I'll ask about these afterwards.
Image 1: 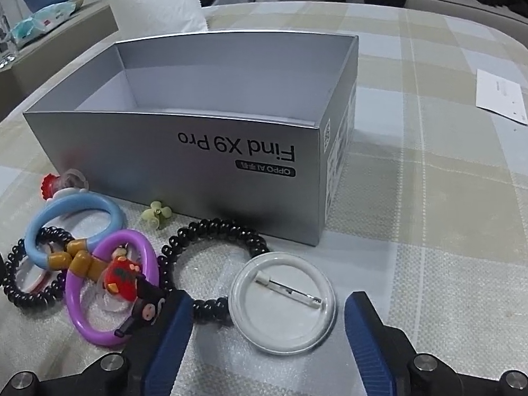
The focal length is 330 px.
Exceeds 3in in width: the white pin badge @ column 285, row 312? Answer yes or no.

no

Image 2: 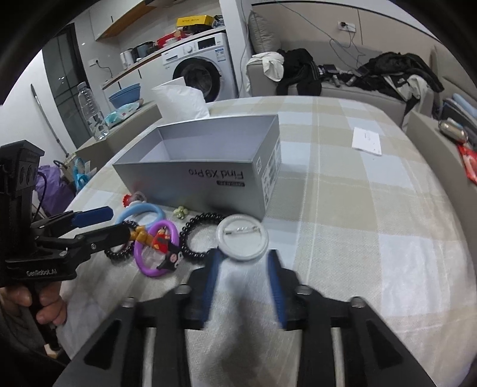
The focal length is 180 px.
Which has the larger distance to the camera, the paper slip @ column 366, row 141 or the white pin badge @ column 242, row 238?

the paper slip

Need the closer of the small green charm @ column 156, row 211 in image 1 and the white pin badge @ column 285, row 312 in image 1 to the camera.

the white pin badge

